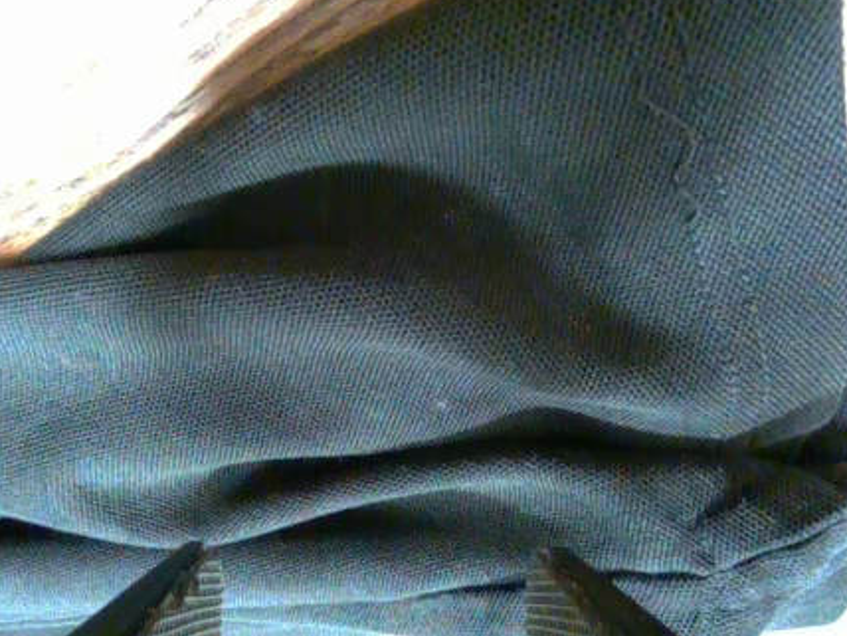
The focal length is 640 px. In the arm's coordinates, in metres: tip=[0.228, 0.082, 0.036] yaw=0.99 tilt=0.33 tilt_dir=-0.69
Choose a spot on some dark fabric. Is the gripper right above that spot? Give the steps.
Dark fabric: at (432, 335)
Spot straight below the gripper: (377, 441)
Offset right in the picture ≈ 0.008 m
Offset up in the picture ≈ 0.024 m
Picture right, in the arm's axes = (cos(yaw), sin(yaw)) = (cos(0.99), sin(0.99)) = (0.549, 0.836)
Picture up, in the arm's axes = (-sin(yaw), cos(yaw)) = (-0.836, 0.549)
Move = offset right × picture right + offset up × picture up = 0.008 × (0.549, 0.836) + 0.024 × (-0.836, 0.549) = (-0.016, 0.020) m
Target = tip + move = (0.228, 0.082) + (-0.016, 0.020) = (0.212, 0.102) m
Distance to move = √((-0.016)² + 0.020²) = 0.026 m
Lined up (within 0.02 m)? 0.026 ≥ 0.02, so no
